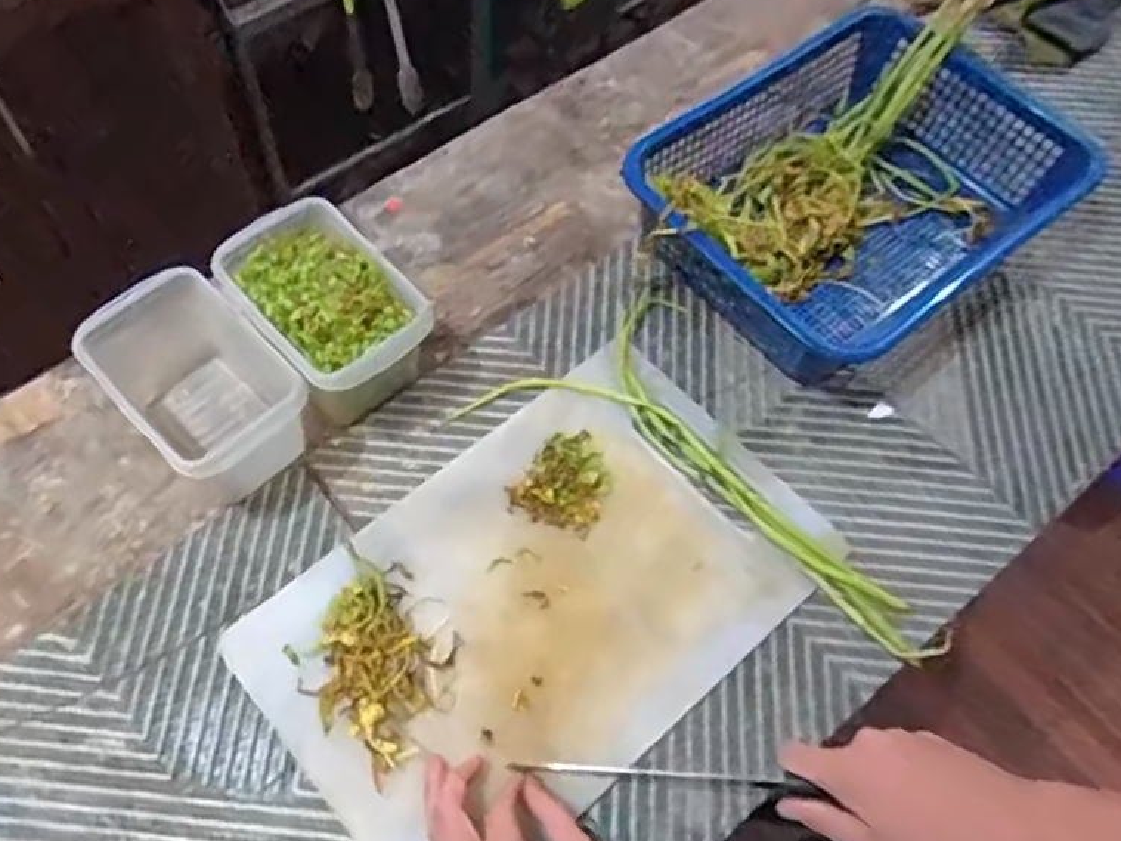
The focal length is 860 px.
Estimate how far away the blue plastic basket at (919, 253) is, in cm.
74.1
